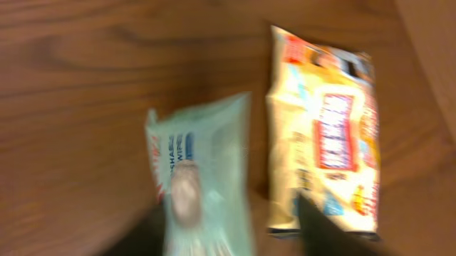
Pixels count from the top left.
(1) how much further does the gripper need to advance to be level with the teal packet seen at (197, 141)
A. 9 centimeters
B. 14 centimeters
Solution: B
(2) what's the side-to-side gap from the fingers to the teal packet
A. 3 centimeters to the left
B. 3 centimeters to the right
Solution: A
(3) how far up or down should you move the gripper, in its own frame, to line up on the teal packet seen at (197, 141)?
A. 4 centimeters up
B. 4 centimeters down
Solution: B
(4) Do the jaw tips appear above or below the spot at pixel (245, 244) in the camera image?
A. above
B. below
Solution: A
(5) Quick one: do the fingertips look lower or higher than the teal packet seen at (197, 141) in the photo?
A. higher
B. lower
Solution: B
